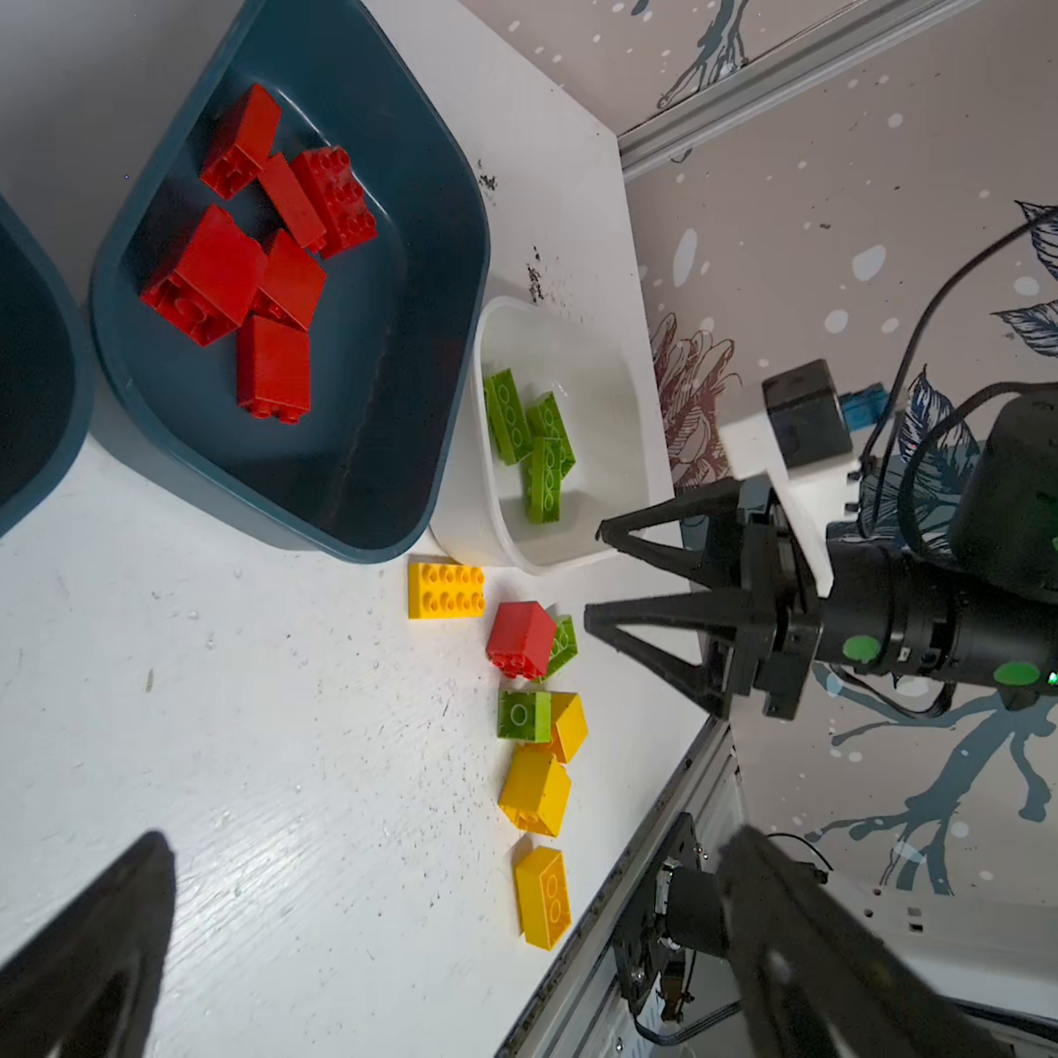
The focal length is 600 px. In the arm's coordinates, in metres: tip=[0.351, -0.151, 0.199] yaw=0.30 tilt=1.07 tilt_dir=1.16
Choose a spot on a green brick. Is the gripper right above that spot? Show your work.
Green brick: pixel (506, 416)
Spot straight below the gripper: (35, 765)
Offset right in the image ≈ 0.272 m
Offset up in the image ≈ 0.208 m
Image right, in the arm's axes = (cos(yaw), sin(yaw)) = (cos(0.30), sin(0.30)) = (0.955, 0.296)
Image up, in the arm's axes = (-sin(yaw), cos(yaw)) = (-0.296, 0.955)
Move = offset right × image right + offset up × image up = 0.272 × (0.955, 0.296) + 0.208 × (-0.296, 0.955) = (0.198, 0.279) m
Goal = tip + move = (0.351, -0.151) + (0.198, 0.279) = (0.549, 0.128) m
Distance to move = √(0.198² + 0.279²) = 0.342 m
Lined up (within 0.02 m)? 0.342 ≥ 0.02, so no
